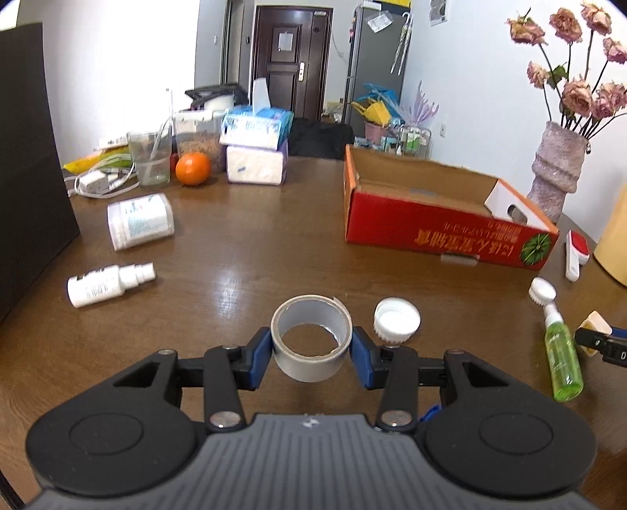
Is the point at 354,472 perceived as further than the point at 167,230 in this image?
No

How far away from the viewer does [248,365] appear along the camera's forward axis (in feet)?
0.331

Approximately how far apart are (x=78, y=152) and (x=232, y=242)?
3.508 meters

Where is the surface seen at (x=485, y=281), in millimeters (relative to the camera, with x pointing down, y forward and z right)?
(25, 322, 217)

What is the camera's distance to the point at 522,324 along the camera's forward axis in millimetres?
265

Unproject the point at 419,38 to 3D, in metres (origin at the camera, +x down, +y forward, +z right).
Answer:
(-2.012, 1.942, 0.967)

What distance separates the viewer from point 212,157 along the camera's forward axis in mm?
503

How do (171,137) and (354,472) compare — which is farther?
(171,137)

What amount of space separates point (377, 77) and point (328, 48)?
1814 mm

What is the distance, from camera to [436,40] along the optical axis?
163.6 cm

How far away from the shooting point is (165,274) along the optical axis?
0.284m

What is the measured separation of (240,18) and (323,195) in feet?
13.391

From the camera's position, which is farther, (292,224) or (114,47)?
(114,47)

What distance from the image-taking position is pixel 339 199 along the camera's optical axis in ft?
1.530

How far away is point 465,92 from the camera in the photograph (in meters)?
1.360

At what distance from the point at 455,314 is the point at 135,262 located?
355 millimetres

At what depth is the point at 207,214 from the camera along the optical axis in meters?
0.392
